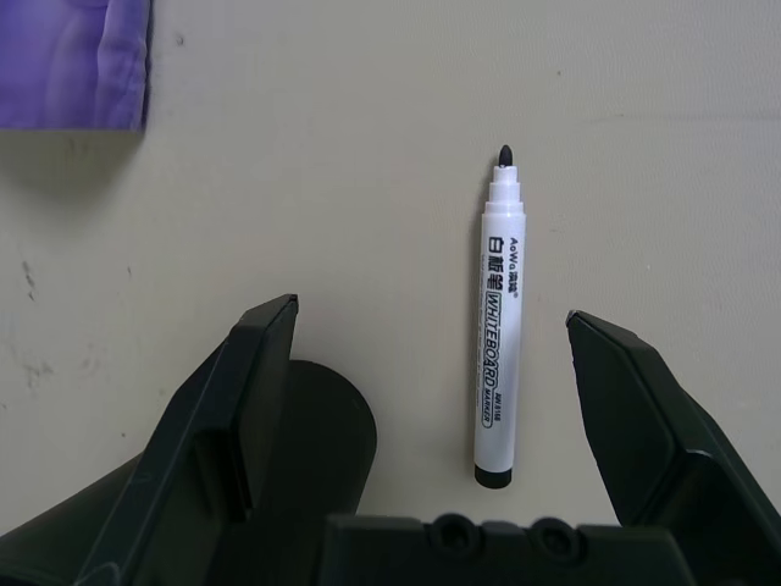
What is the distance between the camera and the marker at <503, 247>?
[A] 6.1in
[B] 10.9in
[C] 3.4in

A

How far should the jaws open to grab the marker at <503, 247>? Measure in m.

0.014m.

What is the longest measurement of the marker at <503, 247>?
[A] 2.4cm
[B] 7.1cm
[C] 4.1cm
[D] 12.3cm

D

